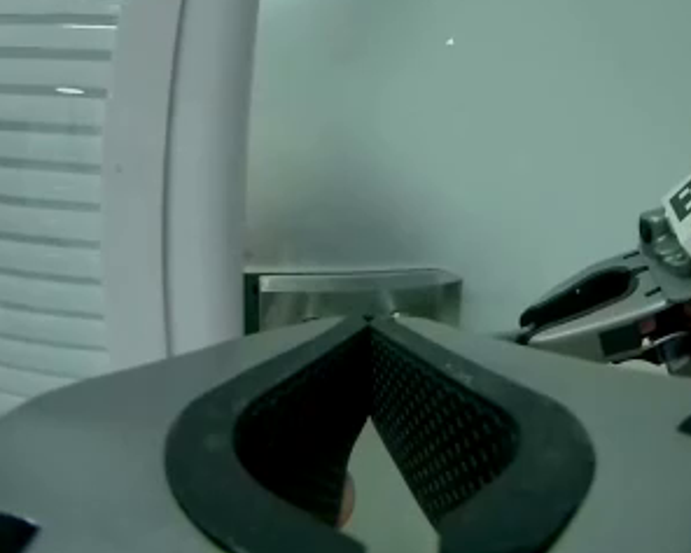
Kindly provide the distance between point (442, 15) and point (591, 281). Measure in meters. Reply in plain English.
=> The estimated distance from point (591, 281) to point (442, 15) is 0.254m.
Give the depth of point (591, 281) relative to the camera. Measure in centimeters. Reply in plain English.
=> The estimated depth of point (591, 281) from the camera is 25.7cm.
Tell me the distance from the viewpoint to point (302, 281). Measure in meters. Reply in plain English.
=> Point (302, 281) is at a depth of 0.270m.
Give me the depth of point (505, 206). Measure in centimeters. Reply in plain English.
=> Point (505, 206) has a depth from the camera of 30.0cm.
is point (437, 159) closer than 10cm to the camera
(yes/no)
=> no
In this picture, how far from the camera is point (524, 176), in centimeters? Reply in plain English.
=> Looking through the camera, point (524, 176) is about 29.4cm away.
